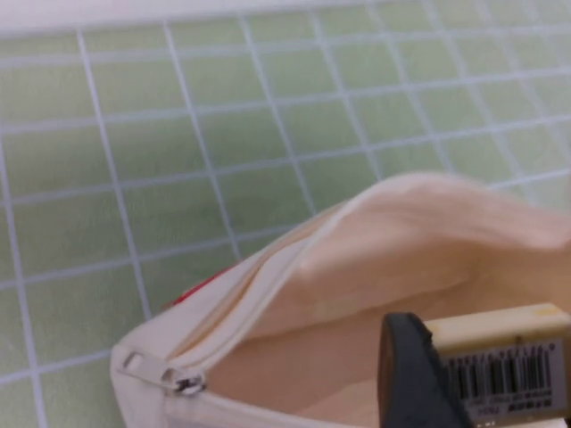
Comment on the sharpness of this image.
The image is rather soft and blurry, with little fine detail.

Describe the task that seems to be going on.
The gripper seems to be moving a small item into or out of an open zippered pouch.

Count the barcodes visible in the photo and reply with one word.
One

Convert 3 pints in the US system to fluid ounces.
Three US pints equal 48 US fluid ounces.

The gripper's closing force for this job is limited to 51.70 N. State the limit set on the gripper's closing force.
The closing force is limited to 51.70 N.

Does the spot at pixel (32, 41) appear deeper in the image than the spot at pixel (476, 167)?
no

